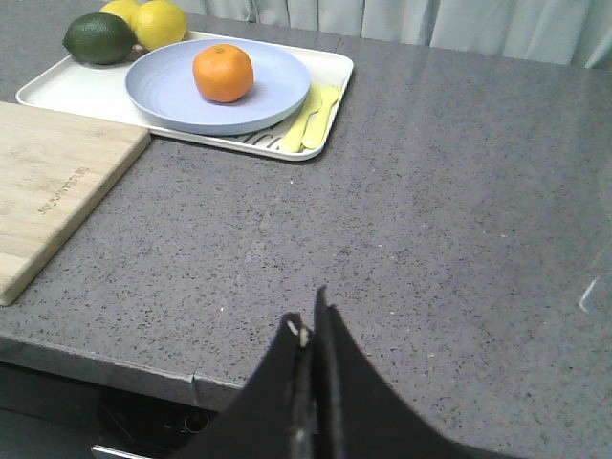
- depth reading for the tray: 60.3cm
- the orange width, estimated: 6.9cm
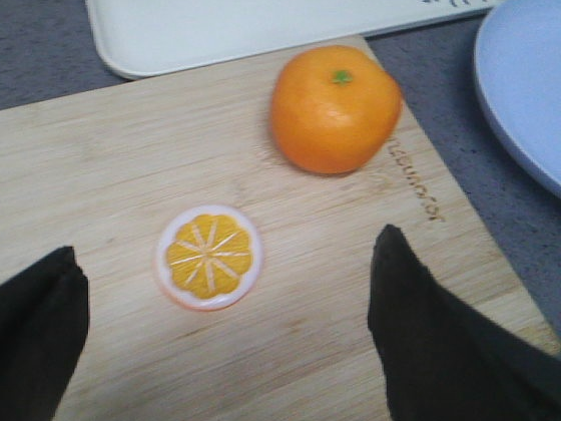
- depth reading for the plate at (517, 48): 37.8cm
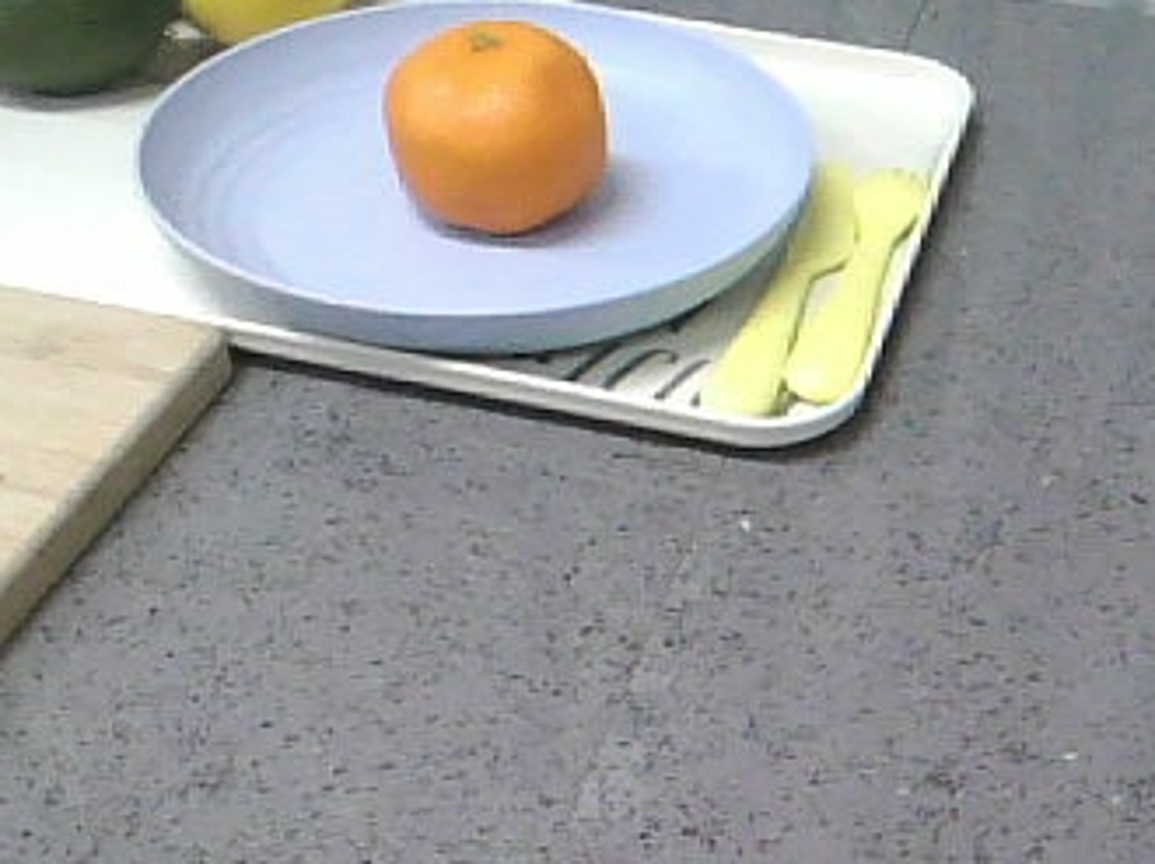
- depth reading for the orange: 54.7cm
